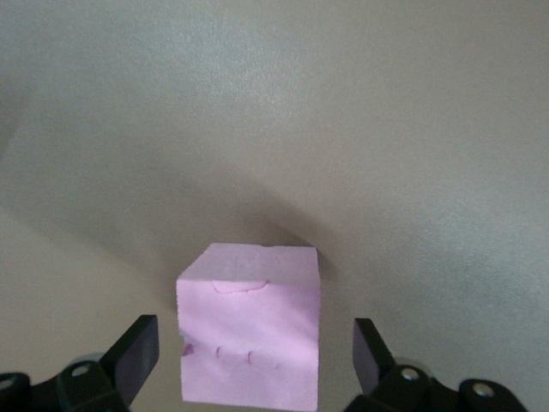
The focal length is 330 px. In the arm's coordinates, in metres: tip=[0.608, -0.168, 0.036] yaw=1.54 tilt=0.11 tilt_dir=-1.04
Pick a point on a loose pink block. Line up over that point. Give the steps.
Loose pink block: at (250, 335)
Where the gripper would land: (256, 335)
Error right in the image ≈ 0.002 m
Error up in the image ≈ 0.011 m
Image right, in the arm's axes = (cos(yaw), sin(yaw)) = (cos(1.54), sin(1.54)) = (0.031, 1.000)
Image up, in the arm's axes = (-sin(yaw), cos(yaw)) = (-1.000, 0.031)
Move = error right × image right + error up × image up = 0.002 × (0.031, 1.000) + 0.011 × (-1.000, 0.031) = (-0.011, 0.002) m
Goal = tip + move = (0.608, -0.168) + (-0.011, 0.002) = (0.597, -0.166) m
Distance to move = √((-0.011)² + 0.002²) = 0.011 m
Lined up already (within 0.02 m)? 0.011 < 0.02, so yes
